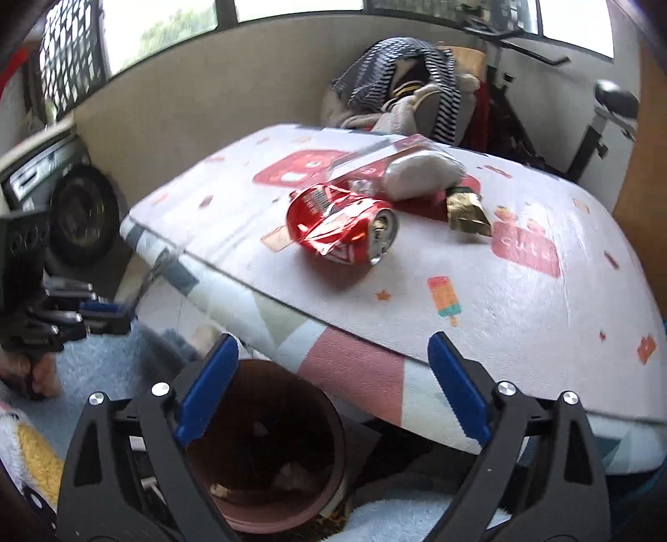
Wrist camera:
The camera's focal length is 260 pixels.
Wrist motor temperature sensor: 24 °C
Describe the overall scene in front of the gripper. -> A table with a printed white cover holds a few pieces of trash, including a crushed red can, a white wad and a gold wrapper. A brown round bin sits below the table edge between the gripper's blue-padded fingers. Behind the table are a front-loading washing machine, a pile of fabric items, an exercise bike and a row of windows.
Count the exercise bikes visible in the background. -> One
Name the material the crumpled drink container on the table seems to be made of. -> Thin metal, likely aluminum
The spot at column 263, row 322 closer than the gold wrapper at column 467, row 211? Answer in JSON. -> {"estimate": true}
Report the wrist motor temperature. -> 24 °C
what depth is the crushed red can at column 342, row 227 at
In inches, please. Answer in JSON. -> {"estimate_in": 8.8}
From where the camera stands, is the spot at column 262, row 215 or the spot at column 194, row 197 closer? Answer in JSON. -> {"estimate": "spot at column 262, row 215"}
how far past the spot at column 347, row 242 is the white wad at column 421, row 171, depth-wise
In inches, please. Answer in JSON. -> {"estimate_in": 2.8}
